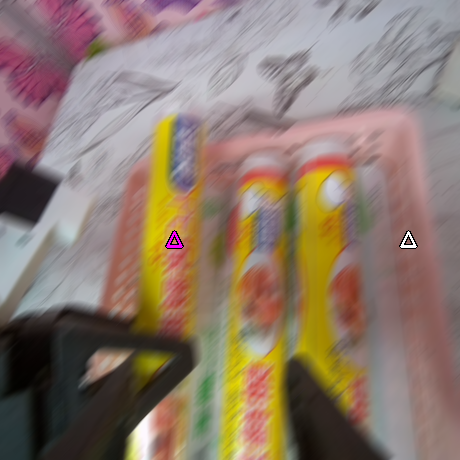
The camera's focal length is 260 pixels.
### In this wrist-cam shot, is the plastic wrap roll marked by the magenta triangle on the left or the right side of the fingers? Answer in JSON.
{"value": "left"}

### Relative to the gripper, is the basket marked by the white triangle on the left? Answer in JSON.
{"value": false}

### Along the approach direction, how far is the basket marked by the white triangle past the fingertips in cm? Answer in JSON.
{"value_cm": 9.3}

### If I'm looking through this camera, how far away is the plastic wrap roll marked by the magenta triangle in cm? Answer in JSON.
{"value_cm": 15.9}

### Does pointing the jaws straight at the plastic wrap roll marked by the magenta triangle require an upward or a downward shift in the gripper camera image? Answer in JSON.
{"value": "up"}

